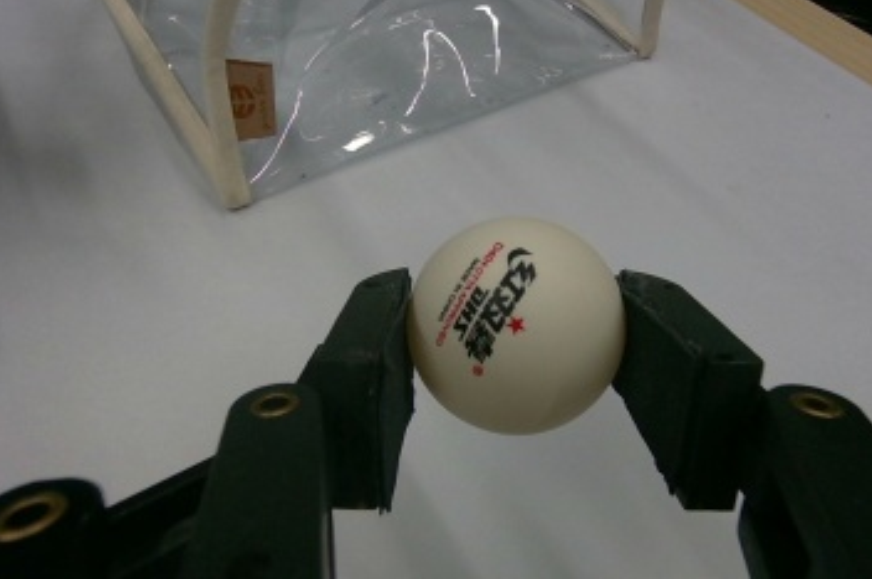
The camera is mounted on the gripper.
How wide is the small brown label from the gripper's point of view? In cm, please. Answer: 1.6
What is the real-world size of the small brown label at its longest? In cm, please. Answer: 2.9
